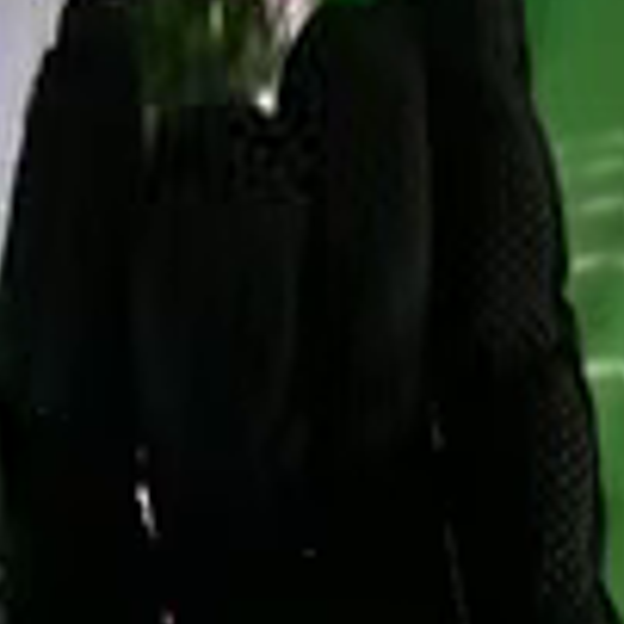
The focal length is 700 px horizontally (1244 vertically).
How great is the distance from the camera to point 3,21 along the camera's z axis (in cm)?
253.4

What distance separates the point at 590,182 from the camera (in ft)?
4.225

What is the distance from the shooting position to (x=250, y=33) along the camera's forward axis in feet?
8.937

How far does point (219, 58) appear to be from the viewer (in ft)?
8.836
